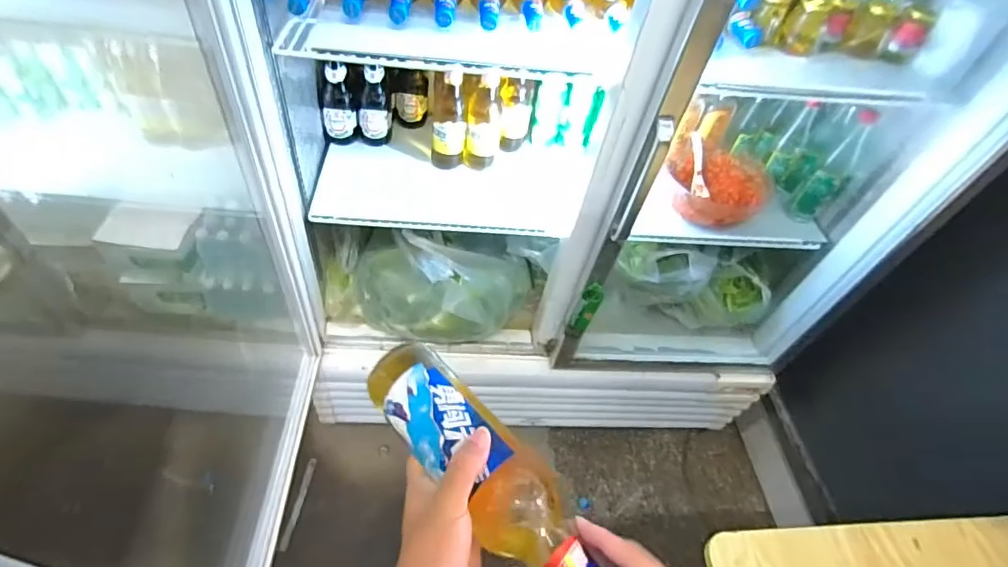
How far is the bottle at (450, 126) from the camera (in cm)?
104.0
